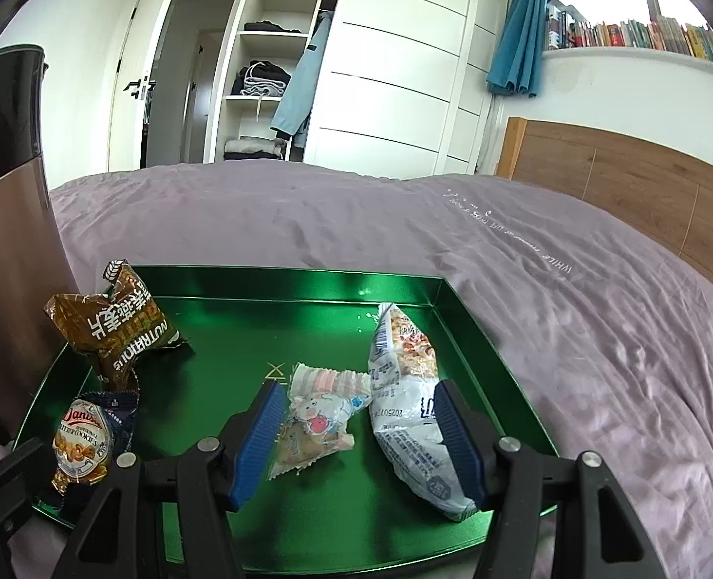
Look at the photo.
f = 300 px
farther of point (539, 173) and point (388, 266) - point (539, 173)
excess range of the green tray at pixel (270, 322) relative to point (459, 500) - 0.131 m
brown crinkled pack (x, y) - (114, 326)
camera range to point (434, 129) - 1.371 m
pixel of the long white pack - (407, 410)
